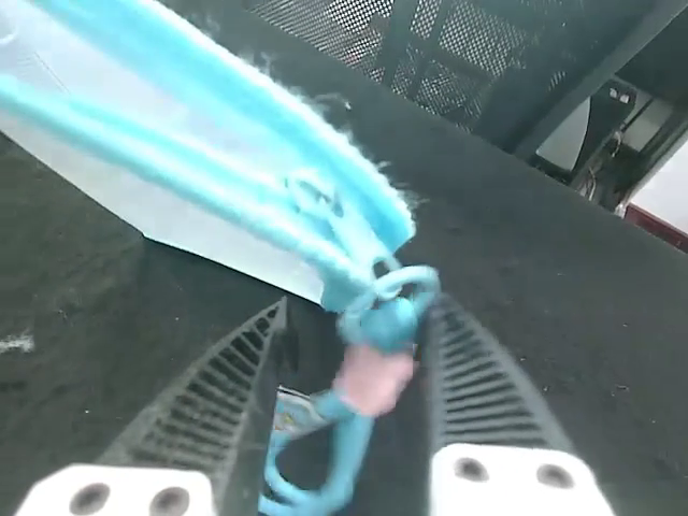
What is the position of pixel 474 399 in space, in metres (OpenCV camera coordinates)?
(0.026, 0.028, 0.093)

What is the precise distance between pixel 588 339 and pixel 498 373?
0.769 feet

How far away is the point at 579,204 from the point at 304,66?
0.844 feet

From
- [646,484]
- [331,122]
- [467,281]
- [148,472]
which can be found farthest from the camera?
[331,122]

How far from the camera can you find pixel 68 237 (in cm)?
27.0

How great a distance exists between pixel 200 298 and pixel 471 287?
163 mm

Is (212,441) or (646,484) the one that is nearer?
(212,441)

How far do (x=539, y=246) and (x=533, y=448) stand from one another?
285 millimetres

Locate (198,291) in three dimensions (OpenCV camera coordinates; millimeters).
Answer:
(-76, 22, 265)

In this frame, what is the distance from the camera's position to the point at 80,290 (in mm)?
251

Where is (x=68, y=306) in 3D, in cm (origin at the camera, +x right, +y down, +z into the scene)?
(-13.4, 2.8, 24.4)

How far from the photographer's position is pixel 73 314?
242 millimetres

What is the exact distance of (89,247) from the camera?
26.8 centimetres

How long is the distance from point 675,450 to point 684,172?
1.169m

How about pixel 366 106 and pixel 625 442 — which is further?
pixel 366 106

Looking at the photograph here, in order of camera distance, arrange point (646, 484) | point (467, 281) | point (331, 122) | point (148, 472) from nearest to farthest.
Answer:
1. point (148, 472)
2. point (646, 484)
3. point (467, 281)
4. point (331, 122)

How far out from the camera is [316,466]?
0.721 feet

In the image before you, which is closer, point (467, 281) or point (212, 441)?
point (212, 441)

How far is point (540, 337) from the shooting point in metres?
0.292

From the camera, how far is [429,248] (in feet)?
1.049

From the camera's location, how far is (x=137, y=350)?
23.7cm

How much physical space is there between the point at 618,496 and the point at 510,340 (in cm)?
9.1

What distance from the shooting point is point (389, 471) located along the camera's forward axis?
0.225m
